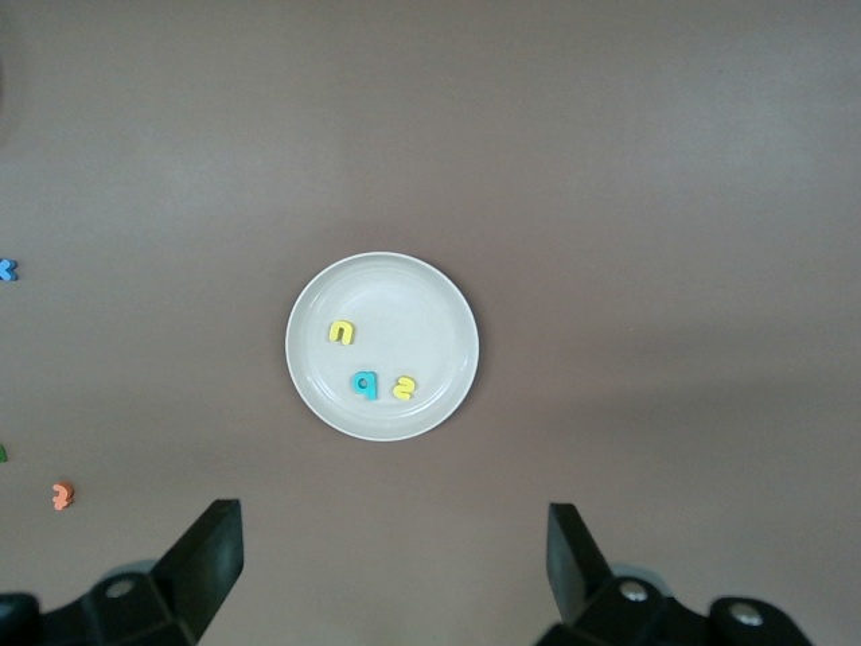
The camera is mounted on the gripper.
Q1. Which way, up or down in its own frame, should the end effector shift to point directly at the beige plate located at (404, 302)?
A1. Up

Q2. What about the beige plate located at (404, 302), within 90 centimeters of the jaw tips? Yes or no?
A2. Yes

